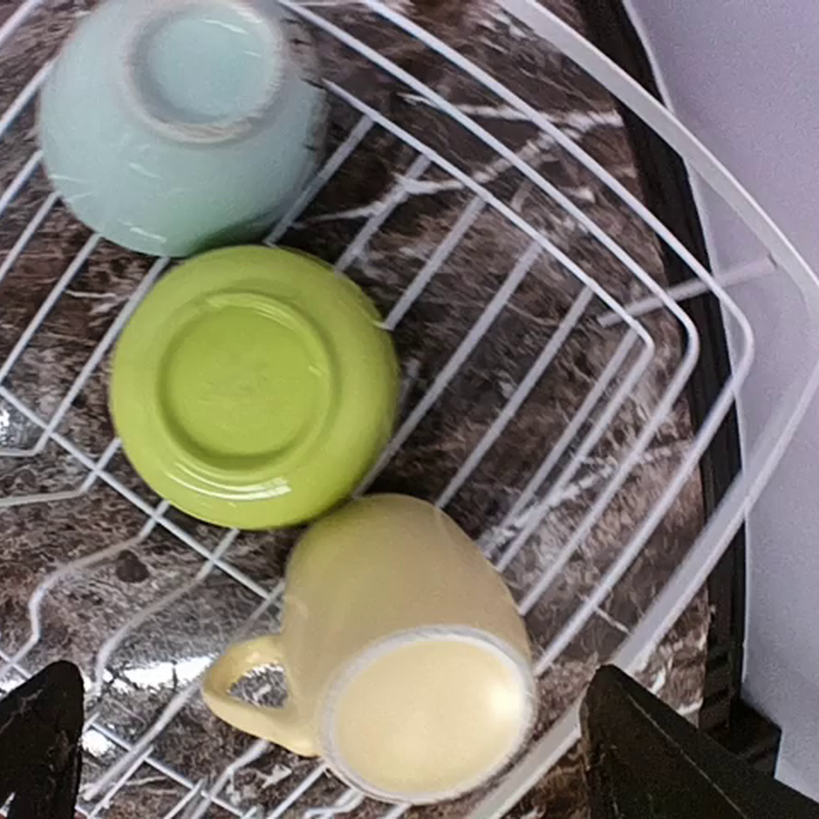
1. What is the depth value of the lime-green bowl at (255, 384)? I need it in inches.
7.1 inches
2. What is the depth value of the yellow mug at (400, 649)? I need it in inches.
5.1 inches
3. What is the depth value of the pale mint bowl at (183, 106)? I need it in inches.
6.2 inches
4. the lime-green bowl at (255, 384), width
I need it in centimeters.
9.3 centimeters
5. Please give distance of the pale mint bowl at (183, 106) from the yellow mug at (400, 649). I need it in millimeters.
163 millimeters
